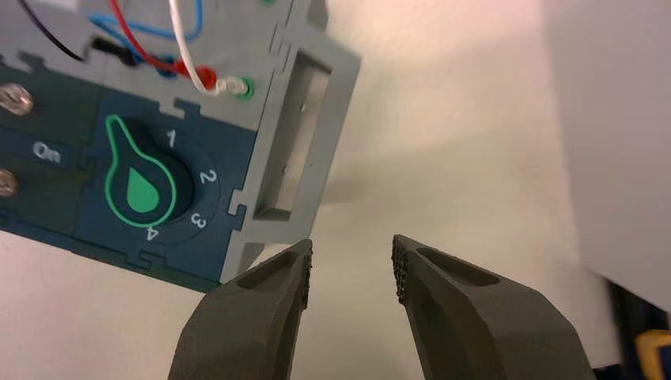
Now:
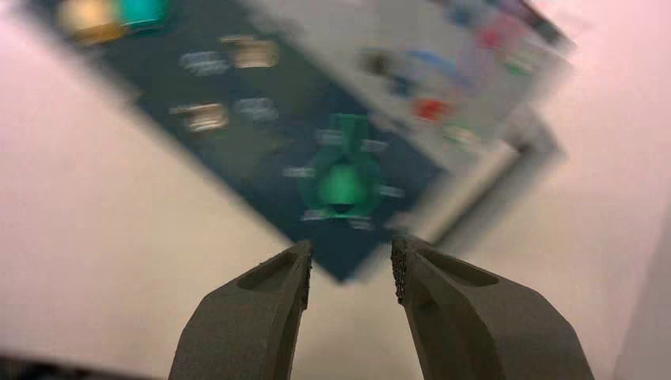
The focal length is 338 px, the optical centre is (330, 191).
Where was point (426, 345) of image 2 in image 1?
on the gripper
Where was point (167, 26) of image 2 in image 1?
out of view
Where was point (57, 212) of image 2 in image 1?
out of view
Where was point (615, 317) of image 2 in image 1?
[561, 216]
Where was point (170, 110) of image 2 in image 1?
out of view
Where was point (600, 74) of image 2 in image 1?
out of view
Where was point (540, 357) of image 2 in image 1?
on the gripper
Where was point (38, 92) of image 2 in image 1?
out of view
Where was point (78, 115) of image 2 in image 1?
out of view
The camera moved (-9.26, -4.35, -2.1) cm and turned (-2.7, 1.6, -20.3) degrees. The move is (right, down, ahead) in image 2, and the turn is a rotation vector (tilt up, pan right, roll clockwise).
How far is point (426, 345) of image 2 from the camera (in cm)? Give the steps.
Match in image 1: it moves with the camera, so can't triangulate
Depth by eye ≈ 10.8 cm
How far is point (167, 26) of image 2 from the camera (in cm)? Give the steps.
Match in image 1: out of view, so can't triangulate
Depth by eye ≈ 21.7 cm
